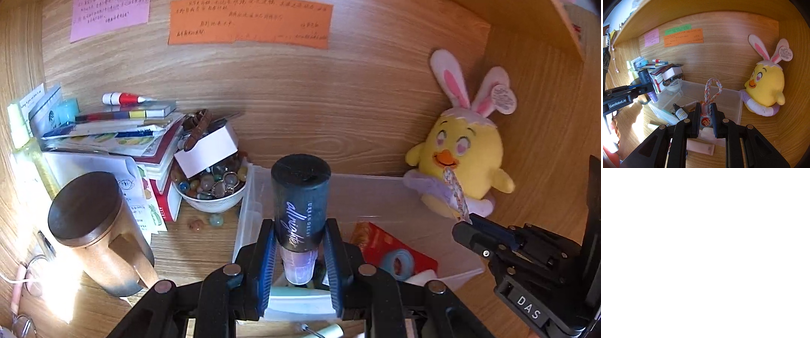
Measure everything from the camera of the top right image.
Can you tell if the yellow chick plush near 766,85 is closer to the camera than the spot at 721,131?
Answer:
no
Is the camera closer to the pink tube near 701,147 than to the spot at 665,38?
Answer:
yes
What depth does the camera see the bin near 740,106 at (centimeters)? A rough figure will do. Write numbers in words.
Answer:
nineteen centimetres
Depth to the small spray bottle near 680,113, please. (Unit: centimeters) A rough figure will do. Write numbers in words.
Answer:
twenty-one centimetres
Find the real distance, not the image one, between the yellow chick plush near 766,85 and the small spray bottle near 680,113. (Unit: centimeters) A rough figure will do. Write numbers in words.
Answer:
twenty-five centimetres
